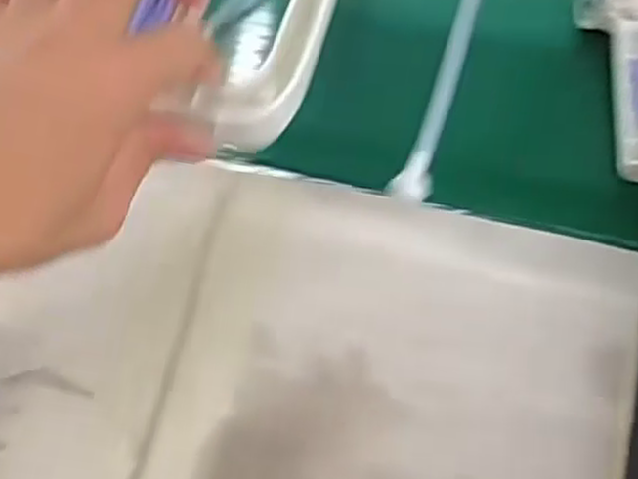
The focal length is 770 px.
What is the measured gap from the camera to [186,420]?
0.447 metres

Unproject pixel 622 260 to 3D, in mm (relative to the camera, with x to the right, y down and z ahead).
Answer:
(178, 11, 486)

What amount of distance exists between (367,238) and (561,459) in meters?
0.158

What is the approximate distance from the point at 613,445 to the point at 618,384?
3.4cm

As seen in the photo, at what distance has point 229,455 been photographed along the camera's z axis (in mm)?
442

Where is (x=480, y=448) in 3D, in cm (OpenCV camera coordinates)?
(8.4, 11.1, 43.7)

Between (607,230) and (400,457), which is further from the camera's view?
(607,230)

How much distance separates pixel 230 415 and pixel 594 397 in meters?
0.204

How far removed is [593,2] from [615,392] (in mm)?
273

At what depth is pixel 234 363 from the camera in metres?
0.459

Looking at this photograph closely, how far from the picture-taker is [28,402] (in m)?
0.451

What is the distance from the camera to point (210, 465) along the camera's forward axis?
440mm

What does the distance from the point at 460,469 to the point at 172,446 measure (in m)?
0.158

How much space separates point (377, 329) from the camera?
0.458m

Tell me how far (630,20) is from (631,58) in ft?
0.132

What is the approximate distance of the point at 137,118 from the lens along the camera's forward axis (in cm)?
24.2

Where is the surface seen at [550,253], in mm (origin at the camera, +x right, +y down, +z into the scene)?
(136, 7, 484)

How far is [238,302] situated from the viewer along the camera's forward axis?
468mm

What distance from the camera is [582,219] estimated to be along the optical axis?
545mm
